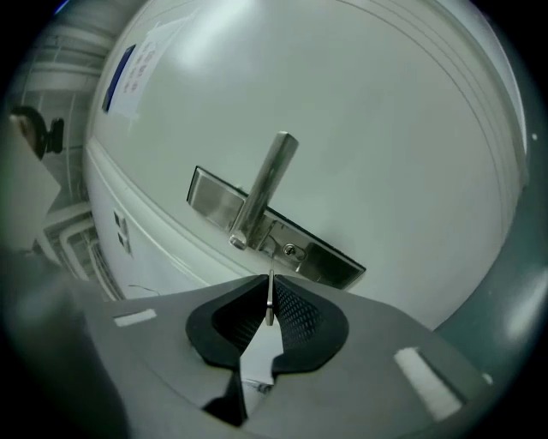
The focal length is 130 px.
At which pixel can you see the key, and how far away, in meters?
(270, 302), 0.099 meters

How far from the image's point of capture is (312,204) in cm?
16.6

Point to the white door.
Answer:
(385, 120)

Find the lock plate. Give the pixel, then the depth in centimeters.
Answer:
[330, 267], 18.5 centimeters

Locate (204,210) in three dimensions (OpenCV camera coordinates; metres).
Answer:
(-0.112, -0.009, 0.192)

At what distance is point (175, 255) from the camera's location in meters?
0.242

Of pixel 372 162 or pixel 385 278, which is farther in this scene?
pixel 385 278

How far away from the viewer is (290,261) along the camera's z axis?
191mm

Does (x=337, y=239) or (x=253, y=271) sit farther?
(x=253, y=271)

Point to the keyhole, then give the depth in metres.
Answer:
(291, 251), 0.184 metres

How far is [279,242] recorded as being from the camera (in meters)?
0.182

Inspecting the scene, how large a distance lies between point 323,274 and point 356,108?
0.240 metres

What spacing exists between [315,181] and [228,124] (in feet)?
0.464

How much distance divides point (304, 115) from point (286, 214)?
13.0cm

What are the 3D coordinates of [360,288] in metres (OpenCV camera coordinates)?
(0.160, 0.133, 0.195)

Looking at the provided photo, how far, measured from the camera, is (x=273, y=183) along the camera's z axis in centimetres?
11.2

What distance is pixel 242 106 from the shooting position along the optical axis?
140mm

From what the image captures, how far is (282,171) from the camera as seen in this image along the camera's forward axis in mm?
108

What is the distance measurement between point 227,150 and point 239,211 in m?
0.087

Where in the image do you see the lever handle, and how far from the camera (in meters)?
[265,185], 0.111 meters

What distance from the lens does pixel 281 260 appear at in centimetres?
19.3

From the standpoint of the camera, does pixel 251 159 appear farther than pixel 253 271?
No
